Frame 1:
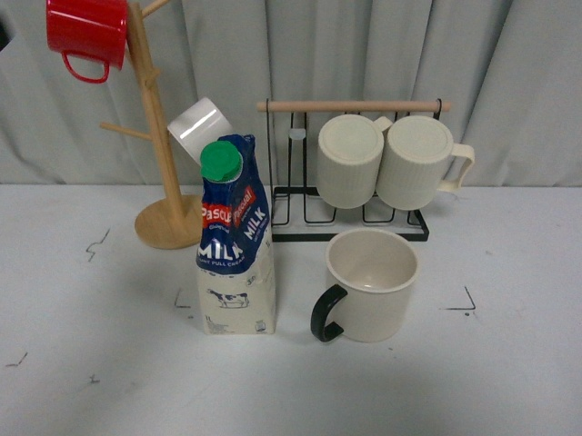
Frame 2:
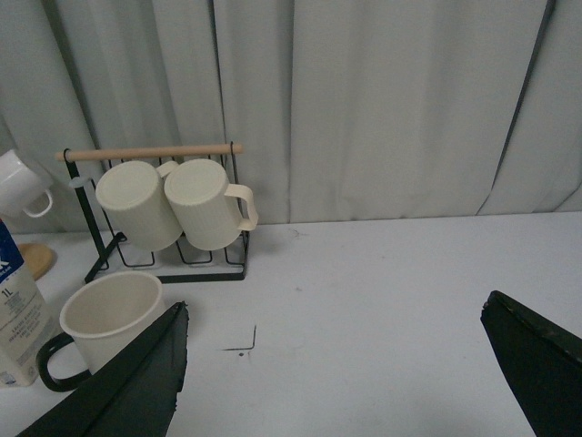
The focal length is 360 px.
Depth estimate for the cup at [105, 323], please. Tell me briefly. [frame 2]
The cup at [105, 323] sits about 0.397 metres away.
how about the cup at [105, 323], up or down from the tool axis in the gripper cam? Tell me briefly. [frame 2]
Go down to aim at the cup at [105, 323].
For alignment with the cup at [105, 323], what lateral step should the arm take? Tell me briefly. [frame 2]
Roughly 0.213 metres to the left.
